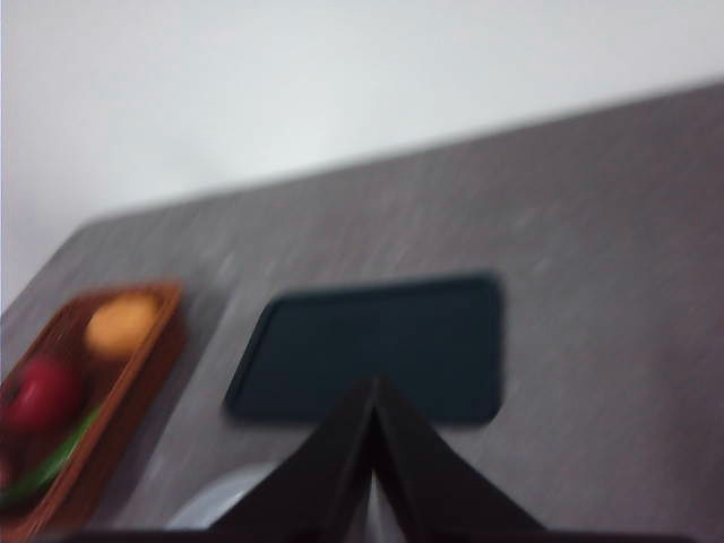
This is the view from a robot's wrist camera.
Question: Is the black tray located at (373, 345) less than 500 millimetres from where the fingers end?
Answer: yep

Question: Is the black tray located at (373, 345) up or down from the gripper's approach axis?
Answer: down

